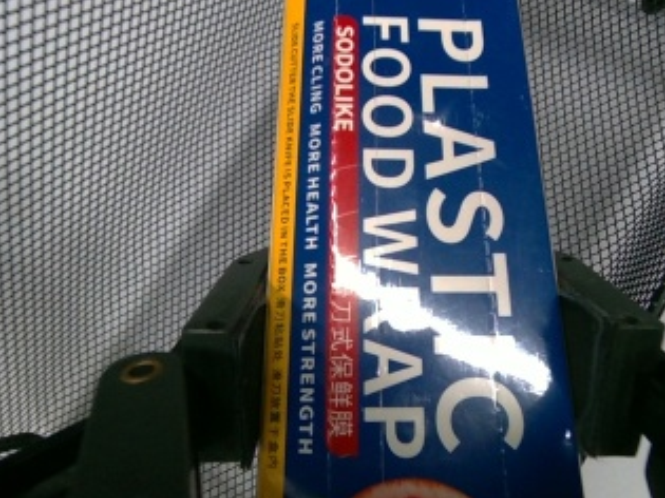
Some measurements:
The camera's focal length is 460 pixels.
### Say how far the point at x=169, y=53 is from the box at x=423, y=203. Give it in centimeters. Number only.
20.4

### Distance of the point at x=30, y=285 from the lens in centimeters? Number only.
23.1

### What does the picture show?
A dark gripper's jaws are on either side of a blue and yellow package with large white lettering, in front of a mesh surface.

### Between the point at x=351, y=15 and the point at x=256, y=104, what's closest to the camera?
point at x=351, y=15

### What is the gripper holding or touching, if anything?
It appears to be holding a blue box of plastic food wrap between its jaws.

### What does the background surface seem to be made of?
Mesh, perhaps fabric or wire

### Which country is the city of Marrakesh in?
Marrakesh is in Morocco.

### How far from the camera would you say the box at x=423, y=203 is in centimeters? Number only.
8.1

